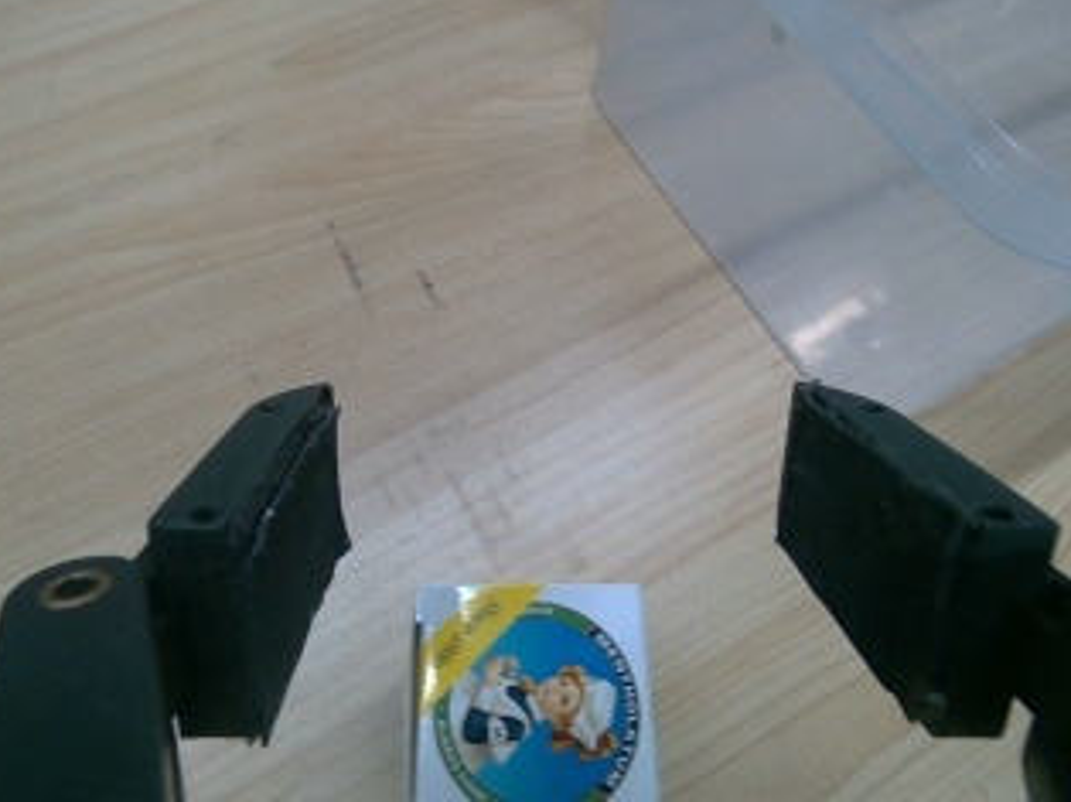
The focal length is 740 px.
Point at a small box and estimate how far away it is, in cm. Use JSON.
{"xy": [530, 667], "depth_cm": 13.3}
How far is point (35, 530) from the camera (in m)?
0.208
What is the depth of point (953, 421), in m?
0.224
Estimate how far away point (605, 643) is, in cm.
13.6
